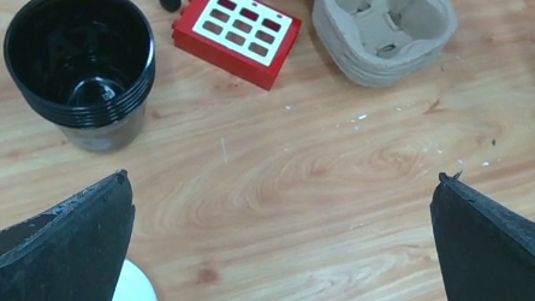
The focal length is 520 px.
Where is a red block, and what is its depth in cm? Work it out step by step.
Pixel: (233, 30)
Endpoints: (184, 8), (286, 57)
Apparent size = √((286 − 184)² + (57 − 8)²) = 113 px
Physical size ≈ 9.8 cm
Distance from the camera = focal length × physical size / apparent size = 520 × 9.8 / 113 = 45.1 cm
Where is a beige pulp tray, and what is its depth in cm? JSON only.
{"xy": [385, 21], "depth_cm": 48.0}
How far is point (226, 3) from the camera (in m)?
0.46
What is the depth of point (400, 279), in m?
0.43
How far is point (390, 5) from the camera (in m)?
0.48
